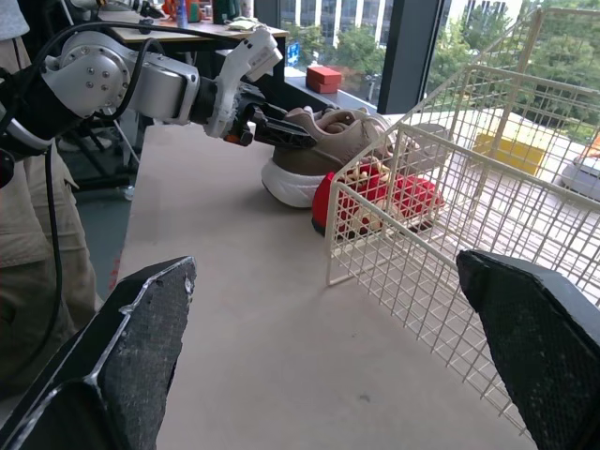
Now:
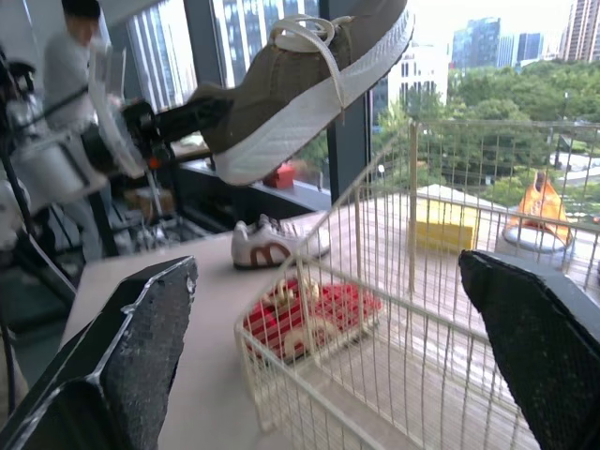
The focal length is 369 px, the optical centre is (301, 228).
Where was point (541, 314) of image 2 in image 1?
on the gripper
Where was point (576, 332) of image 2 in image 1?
on the gripper
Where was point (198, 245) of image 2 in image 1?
hidden
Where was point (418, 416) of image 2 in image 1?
hidden
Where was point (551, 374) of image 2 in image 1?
on the gripper
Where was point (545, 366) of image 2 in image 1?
on the gripper
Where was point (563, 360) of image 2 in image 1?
on the gripper
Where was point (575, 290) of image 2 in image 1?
on the gripper
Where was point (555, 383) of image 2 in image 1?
on the gripper
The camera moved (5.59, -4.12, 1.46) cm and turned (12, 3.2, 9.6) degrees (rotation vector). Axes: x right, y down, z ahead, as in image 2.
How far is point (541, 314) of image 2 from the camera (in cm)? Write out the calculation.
In image 1: it moves with the camera, so can't triangulate
Estimated depth ≈ 7.1 cm
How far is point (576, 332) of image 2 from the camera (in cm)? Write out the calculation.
In image 1: it moves with the camera, so can't triangulate
Estimated depth ≈ 6.3 cm
